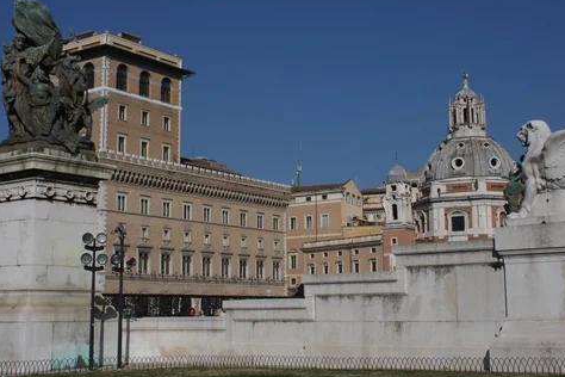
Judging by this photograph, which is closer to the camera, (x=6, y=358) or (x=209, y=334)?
(x=6, y=358)

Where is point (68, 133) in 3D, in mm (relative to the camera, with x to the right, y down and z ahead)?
(-5106, -1324, 20447)

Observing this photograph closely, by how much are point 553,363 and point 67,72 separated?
42.2ft

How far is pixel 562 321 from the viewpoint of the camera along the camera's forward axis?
695 inches

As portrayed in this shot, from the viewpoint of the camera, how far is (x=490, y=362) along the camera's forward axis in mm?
17931

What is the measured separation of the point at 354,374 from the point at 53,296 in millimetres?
6955

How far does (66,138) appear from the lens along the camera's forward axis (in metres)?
20.3

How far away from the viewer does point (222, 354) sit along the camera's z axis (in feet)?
72.7

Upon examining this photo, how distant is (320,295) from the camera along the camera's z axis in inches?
824

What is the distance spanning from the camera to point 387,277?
65.3ft

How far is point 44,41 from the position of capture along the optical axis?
2072cm

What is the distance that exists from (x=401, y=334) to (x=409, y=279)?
128cm

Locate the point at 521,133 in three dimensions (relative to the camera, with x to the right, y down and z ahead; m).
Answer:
(5.42, -1.26, 19.26)

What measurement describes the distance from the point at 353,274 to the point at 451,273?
234 cm

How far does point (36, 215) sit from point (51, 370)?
3399mm

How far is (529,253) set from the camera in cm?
1816

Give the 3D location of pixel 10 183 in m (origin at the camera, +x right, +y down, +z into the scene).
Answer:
(-6.25, -0.12, 19.70)

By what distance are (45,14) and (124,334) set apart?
8.28m

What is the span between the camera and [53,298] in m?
19.1
